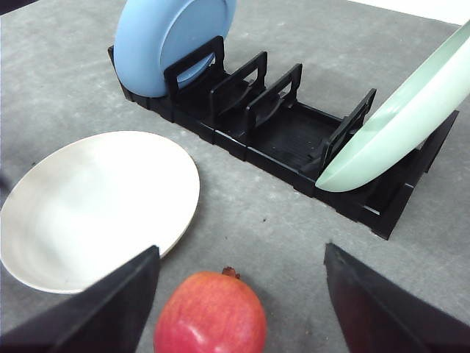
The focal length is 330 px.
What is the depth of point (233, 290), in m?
0.229
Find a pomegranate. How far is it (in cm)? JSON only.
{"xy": [211, 312], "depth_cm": 21.4}
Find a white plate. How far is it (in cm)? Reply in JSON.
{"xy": [95, 206], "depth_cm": 36.5}
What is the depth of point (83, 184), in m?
0.387
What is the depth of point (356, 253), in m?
0.312
